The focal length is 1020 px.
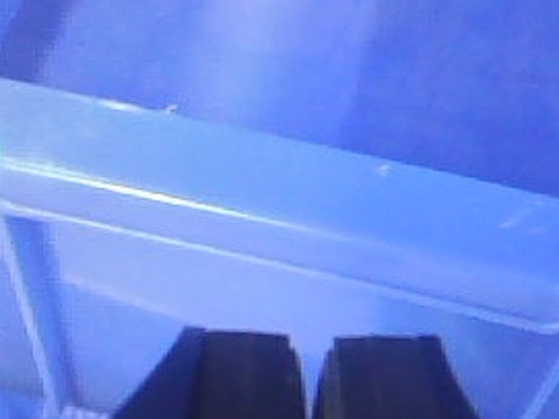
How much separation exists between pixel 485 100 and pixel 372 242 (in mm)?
269

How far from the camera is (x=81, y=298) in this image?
27.6 cm

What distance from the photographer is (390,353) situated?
0.367 ft

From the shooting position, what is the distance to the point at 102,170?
7.94 inches

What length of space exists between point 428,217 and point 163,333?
0.107 m

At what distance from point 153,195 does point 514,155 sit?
0.869 ft

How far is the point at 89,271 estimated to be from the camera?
261 mm

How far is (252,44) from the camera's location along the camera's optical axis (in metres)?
0.458

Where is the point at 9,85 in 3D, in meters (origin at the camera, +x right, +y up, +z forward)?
(-0.056, 0.026, 0.212)

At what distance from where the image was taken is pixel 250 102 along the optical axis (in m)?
0.438

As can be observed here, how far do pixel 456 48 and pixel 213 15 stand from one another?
11.3 cm

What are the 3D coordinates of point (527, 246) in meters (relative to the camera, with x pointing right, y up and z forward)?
(0.048, -0.007, 0.199)

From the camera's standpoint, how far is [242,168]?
0.204 meters

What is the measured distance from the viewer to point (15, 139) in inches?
8.06

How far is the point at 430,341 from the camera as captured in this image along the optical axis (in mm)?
118

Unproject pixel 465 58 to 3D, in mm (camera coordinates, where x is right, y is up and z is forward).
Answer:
(85, 69, 465)

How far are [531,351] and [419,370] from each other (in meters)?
0.141

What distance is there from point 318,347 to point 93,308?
0.207 feet
